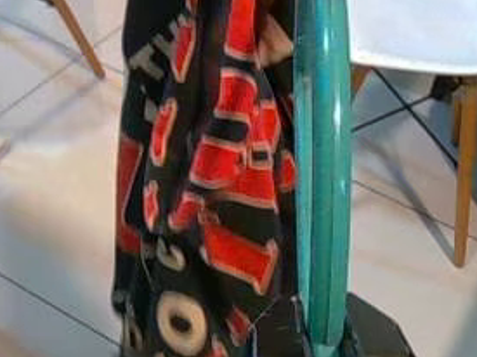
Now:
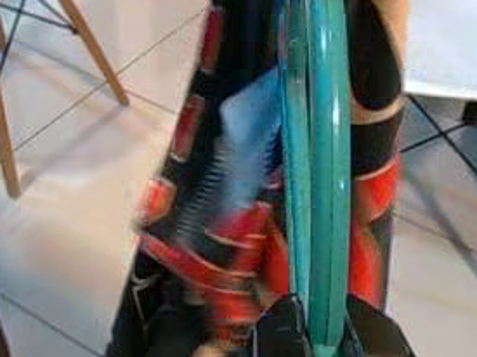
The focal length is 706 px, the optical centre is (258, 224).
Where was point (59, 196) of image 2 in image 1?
[36, 166]
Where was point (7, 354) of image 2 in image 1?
out of view
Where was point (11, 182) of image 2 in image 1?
out of view
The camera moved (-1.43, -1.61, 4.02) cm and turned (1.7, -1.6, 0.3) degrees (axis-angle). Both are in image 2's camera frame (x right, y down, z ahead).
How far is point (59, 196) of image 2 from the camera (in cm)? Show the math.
Match in image 1: (36, 166)
Lens distortion: small
Corrected for the turn = (36, 166) rotated by (-1.7, 1.6, -0.3) degrees = (58, 189)
Shift in y = 189 − 196 = -7 px, too small to triangulate
Estimated depth ≈ 124.4 cm
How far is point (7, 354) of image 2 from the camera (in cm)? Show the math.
Match in image 1: out of view, so can't triangulate
Estimated depth ≈ 101.5 cm
